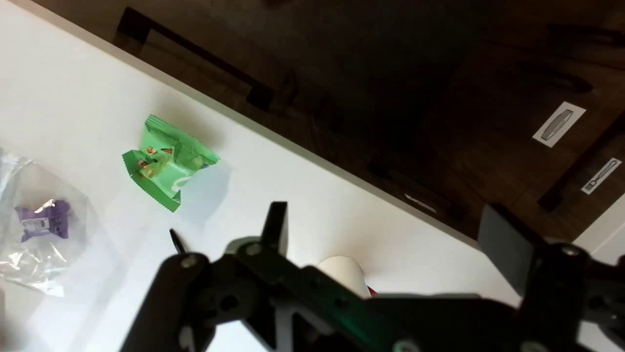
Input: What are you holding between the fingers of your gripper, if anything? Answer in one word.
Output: Nothing
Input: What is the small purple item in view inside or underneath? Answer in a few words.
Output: A clear plastic bag
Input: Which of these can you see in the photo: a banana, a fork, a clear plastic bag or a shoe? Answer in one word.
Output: Bag
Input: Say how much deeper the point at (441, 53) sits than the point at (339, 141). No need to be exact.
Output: 58cm.
